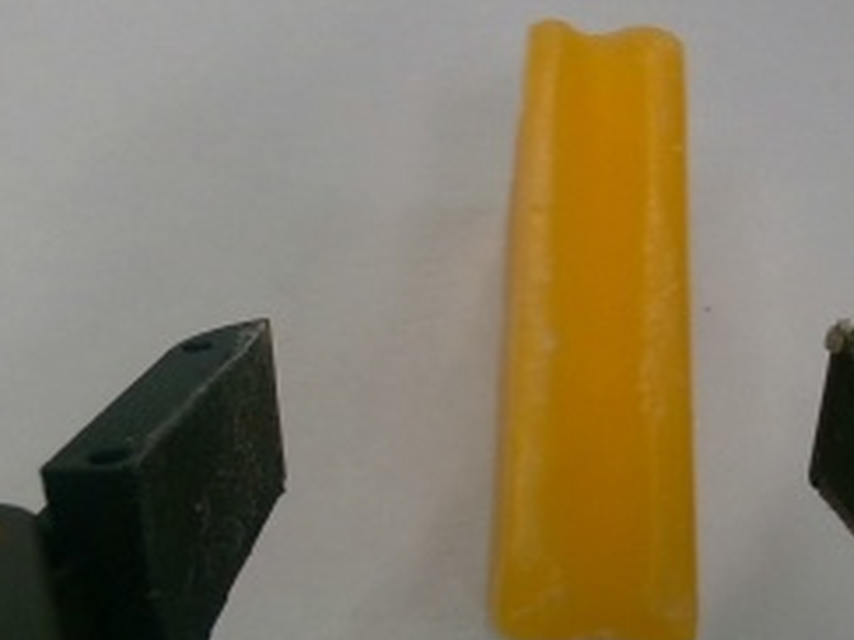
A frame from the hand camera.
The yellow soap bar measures 2.9 cm across.
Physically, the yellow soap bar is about 10.4 cm in length.
